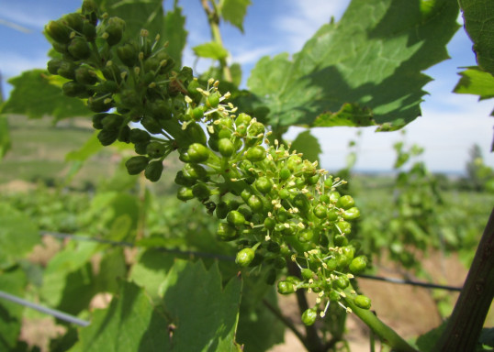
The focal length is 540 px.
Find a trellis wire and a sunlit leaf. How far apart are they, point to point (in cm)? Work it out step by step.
Trellis wire: pixel (228, 257), depth ≈ 33.1 cm
Sunlit leaf: pixel (210, 50), depth ≈ 33.0 cm
Difference across the image ≈ 12.6 cm
Depth difference = 33.1 - 33.0 = 0.1 cm
Distance = √(difference across the image² + depth difference²) = √(12.6² + 0.1²) = 12.6 cm
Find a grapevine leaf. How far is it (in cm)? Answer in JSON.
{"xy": [70, 278], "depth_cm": 54.1}
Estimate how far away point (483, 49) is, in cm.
21.0
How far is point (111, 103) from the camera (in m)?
0.211
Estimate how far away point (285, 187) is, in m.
0.215
